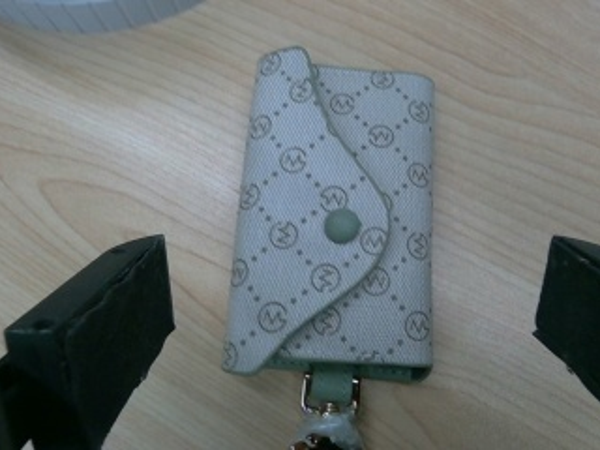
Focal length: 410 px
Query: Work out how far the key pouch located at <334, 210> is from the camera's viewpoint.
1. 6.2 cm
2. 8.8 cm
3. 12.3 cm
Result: 3. 12.3 cm
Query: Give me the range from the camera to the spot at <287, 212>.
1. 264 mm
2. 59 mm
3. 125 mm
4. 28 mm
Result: 3. 125 mm
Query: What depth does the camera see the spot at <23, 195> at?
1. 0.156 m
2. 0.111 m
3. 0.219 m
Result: 1. 0.156 m
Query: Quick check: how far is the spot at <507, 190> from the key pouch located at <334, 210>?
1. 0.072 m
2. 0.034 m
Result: 1. 0.072 m
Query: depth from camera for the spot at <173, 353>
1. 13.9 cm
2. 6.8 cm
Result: 1. 13.9 cm
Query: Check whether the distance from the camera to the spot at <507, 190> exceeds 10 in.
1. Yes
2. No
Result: 2. No
